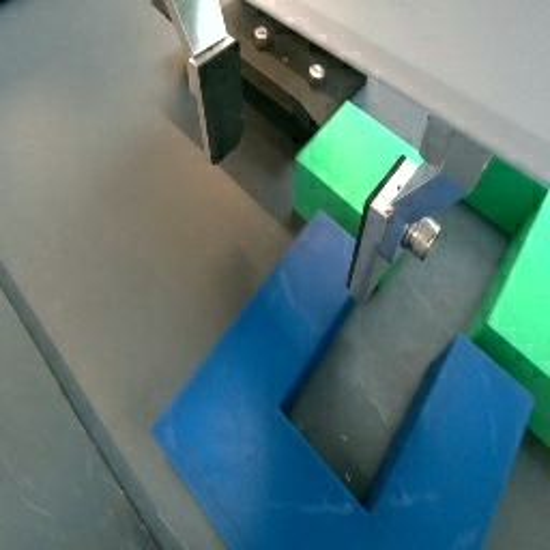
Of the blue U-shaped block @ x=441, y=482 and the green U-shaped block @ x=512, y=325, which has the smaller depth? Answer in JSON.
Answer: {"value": "blue U-shaped block"}
